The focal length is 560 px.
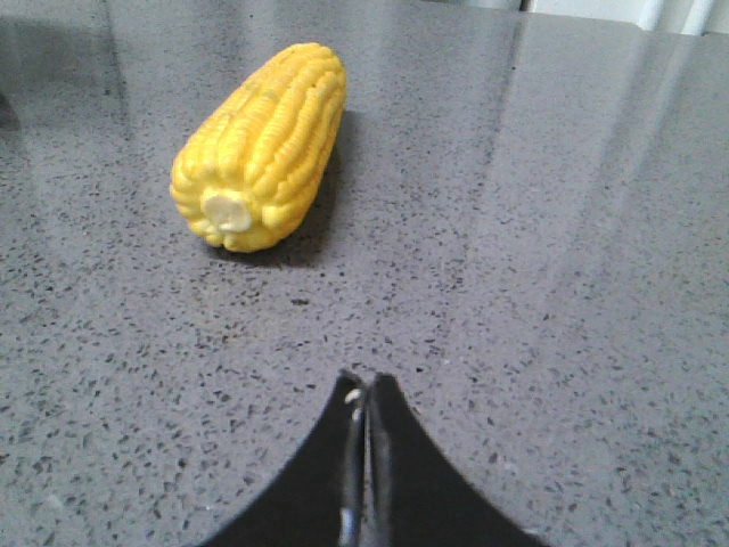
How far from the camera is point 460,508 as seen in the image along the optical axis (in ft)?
0.216

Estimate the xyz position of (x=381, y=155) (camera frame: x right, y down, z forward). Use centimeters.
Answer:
(0.6, -5.7, 29.7)

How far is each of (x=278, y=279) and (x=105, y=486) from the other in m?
0.090

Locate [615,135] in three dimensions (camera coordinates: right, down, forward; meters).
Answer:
(0.154, -0.079, 0.351)

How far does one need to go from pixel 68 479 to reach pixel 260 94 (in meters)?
0.153

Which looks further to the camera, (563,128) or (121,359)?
(563,128)

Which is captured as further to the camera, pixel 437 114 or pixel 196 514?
pixel 437 114

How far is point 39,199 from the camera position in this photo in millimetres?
234

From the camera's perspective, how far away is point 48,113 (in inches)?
11.80

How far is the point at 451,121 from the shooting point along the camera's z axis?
1.128 feet

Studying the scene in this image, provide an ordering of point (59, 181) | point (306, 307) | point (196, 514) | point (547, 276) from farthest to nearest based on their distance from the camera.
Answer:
point (59, 181) > point (547, 276) > point (306, 307) > point (196, 514)

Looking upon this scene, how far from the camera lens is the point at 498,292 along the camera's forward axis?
0.214 m

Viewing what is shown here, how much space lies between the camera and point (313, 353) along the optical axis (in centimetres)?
18.0

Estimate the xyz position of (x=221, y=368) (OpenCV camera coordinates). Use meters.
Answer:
(-0.045, 0.033, 0.172)

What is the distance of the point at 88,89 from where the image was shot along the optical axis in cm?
32.9

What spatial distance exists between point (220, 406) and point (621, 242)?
0.613 ft

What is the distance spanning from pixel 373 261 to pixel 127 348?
9.4cm

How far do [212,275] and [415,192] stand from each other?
0.109 meters

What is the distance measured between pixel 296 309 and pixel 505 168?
0.158m

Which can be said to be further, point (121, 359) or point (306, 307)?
point (306, 307)

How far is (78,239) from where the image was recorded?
8.49 inches

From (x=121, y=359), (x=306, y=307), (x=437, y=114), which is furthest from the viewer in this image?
(x=437, y=114)

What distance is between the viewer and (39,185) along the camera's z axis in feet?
0.800
